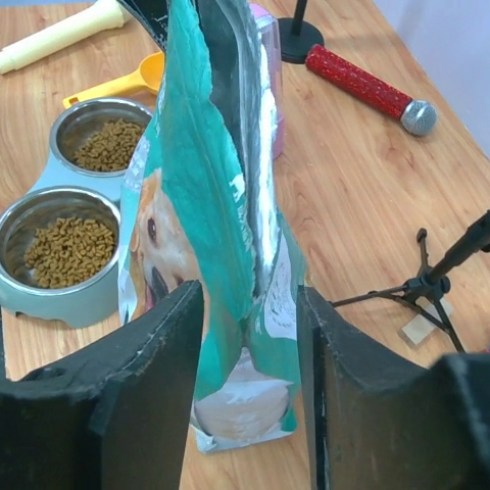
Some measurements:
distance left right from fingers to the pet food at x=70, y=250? 20.9 centimetres to the left
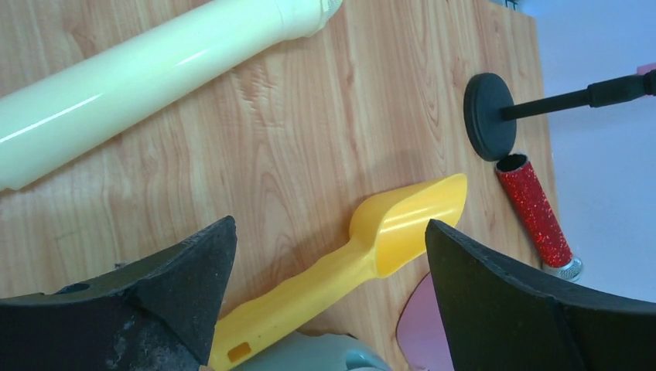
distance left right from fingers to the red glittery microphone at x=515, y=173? 22.3 centimetres to the right
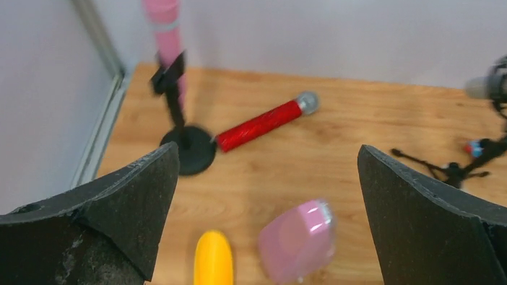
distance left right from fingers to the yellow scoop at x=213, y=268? 8.2 centimetres to the left
